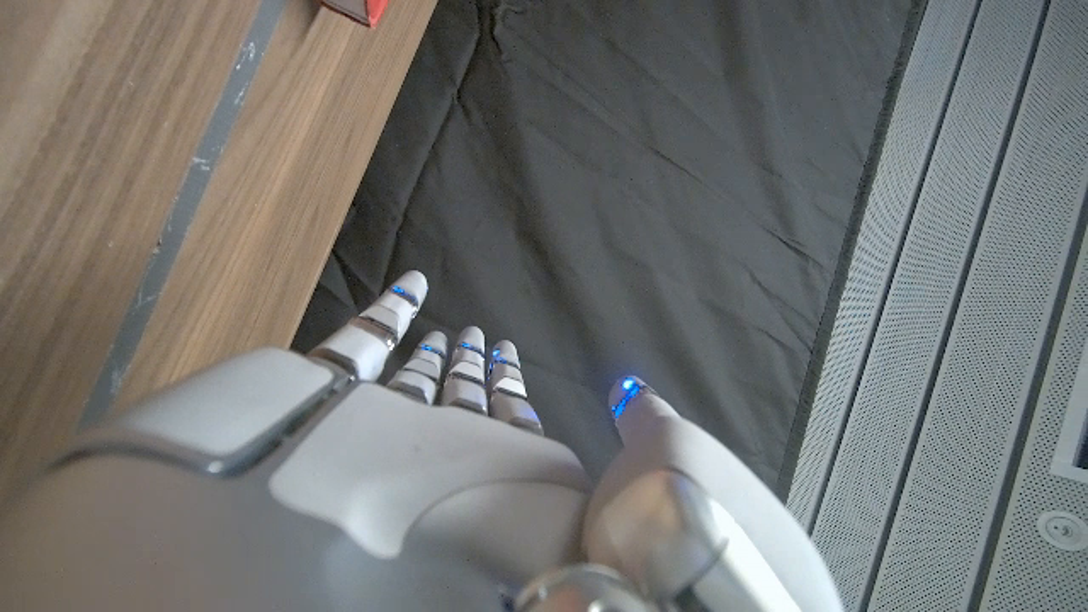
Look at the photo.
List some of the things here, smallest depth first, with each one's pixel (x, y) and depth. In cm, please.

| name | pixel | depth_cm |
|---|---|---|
| black fabric sheet | [660, 192] | 61.2 |
| grey perforated metal panel | [862, 492] | 118.3 |
| grey perforated metal panel | [944, 28] | 133.3 |

